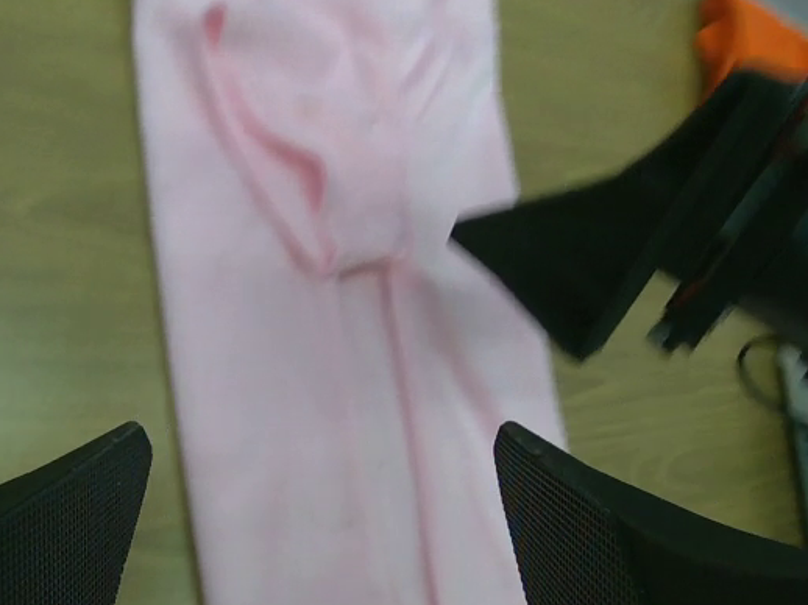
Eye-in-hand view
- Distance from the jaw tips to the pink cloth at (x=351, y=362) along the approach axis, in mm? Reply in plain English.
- Counting only the direction the gripper points, the pink cloth at (x=351, y=362) is ahead of the jaw tips by 130 mm.
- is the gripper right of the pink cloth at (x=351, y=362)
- nope
